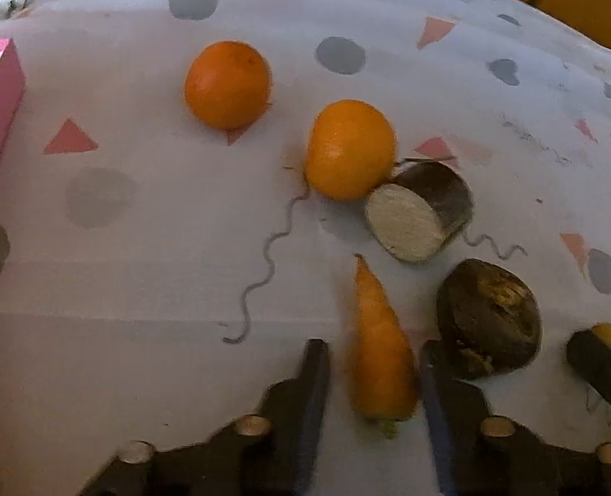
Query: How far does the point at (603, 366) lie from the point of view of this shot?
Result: 12.0cm.
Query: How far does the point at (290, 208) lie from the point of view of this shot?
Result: 15.4cm.
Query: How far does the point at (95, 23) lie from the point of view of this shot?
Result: 18.1cm.
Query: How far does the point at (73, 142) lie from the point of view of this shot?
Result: 14.5cm.
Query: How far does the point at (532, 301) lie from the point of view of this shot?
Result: 12.9cm.
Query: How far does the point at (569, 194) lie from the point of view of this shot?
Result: 20.6cm.
